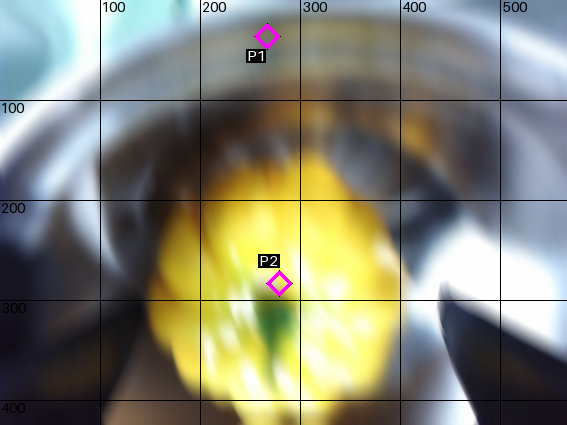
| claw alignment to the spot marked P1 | left 0.9 cm, up 7.9 cm |
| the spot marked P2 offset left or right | left 0.4 cm |
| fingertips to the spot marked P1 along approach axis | 5.7 cm |
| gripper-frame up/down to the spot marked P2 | up 1.1 cm |
